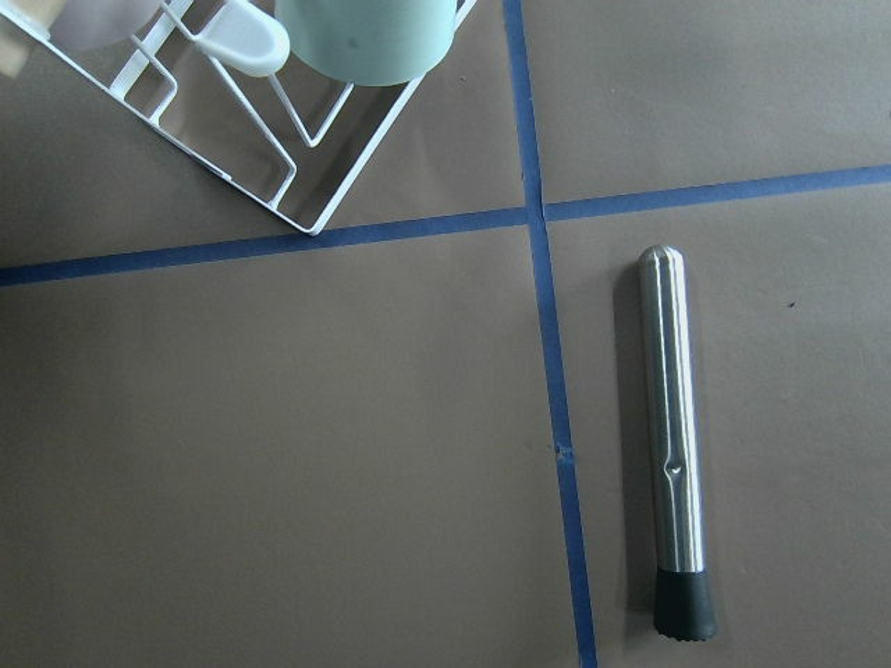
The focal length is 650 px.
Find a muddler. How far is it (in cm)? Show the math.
Location: (675, 432)
Edge pixels: (668, 246), (686, 641)
Size in the image = √((686 - 668)² + (641 - 246)²) = 395 px
Physical size ≈ 21.3 cm
Distance = focal length × physical size / size in the image = 650 × 21.3 / 395 = 35.1 cm
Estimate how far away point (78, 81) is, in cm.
35.0
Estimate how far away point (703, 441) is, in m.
0.36
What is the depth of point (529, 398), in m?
0.36
